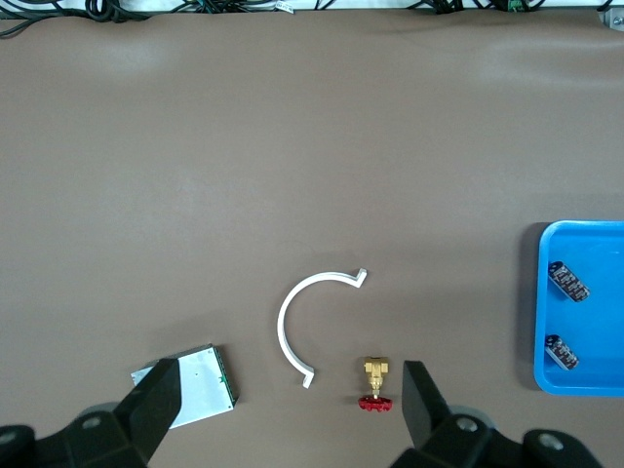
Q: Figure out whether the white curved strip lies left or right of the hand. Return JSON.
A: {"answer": "right"}
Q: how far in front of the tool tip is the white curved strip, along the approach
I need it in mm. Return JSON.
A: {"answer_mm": 397}
